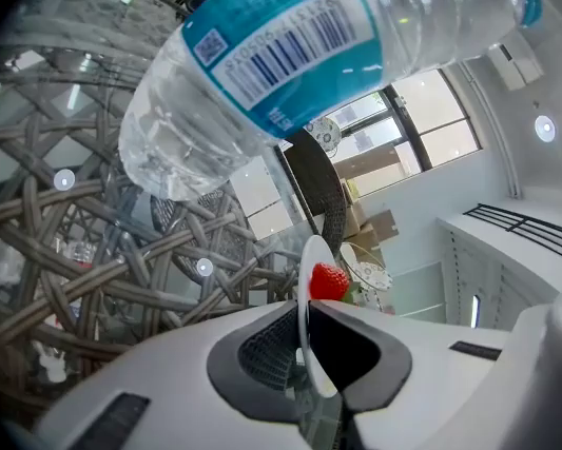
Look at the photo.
- Give the depth of point (392, 149) relative to the camera. I need it in centimeters. Reply in plain English.
- Maybe 292 cm.
- How far into the scene is point (449, 227), counting from the camera in centimeters? Reply in plain English.
- Approximately 213 cm.
- How far would I have to move to get from point (449, 227) to point (429, 181) in a straight line in centimeters? Reply in plain English.
- It's about 113 cm.
